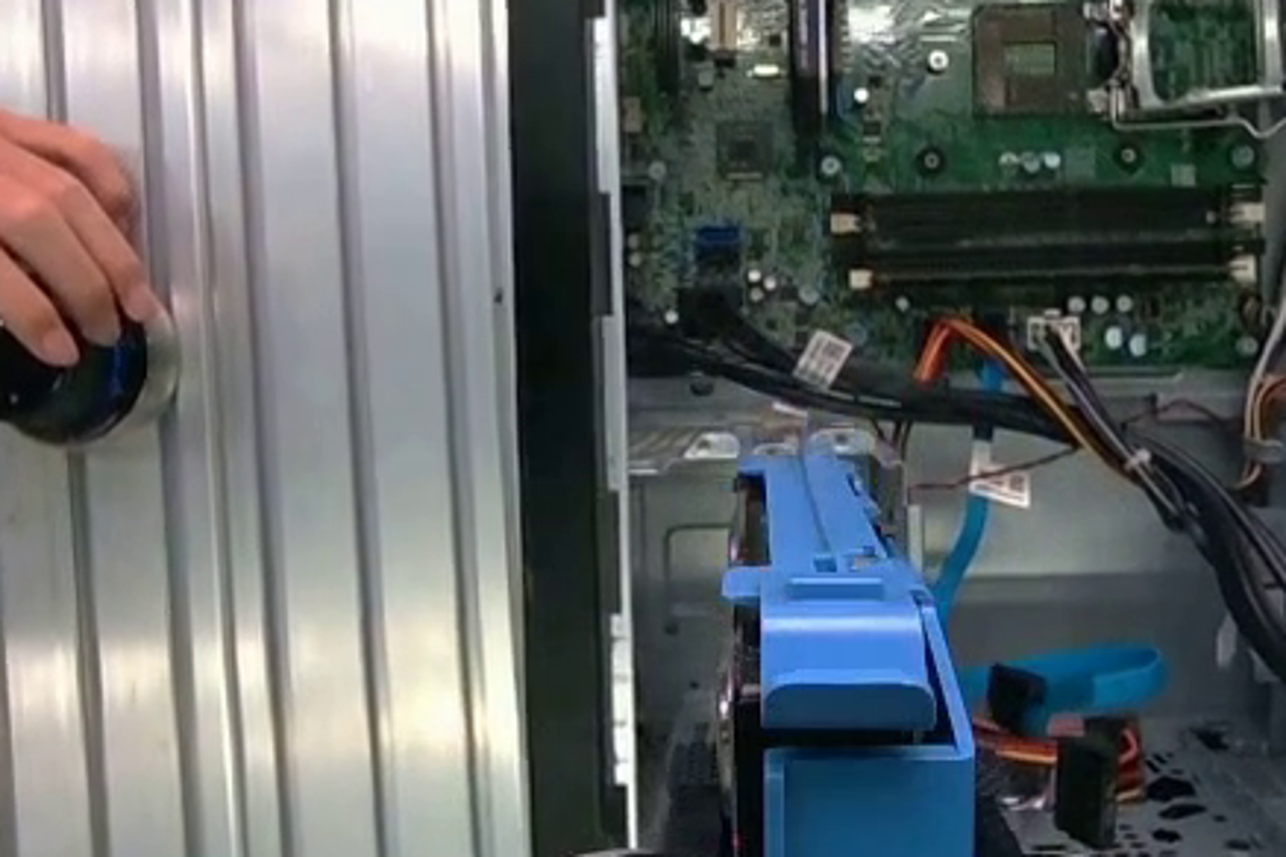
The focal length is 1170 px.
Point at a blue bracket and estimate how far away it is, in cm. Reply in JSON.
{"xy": [867, 799], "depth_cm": 11.7}
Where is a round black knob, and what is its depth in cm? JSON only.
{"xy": [77, 403], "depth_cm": 43.1}
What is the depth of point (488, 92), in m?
0.472
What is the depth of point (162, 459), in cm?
47.6
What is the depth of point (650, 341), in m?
0.417
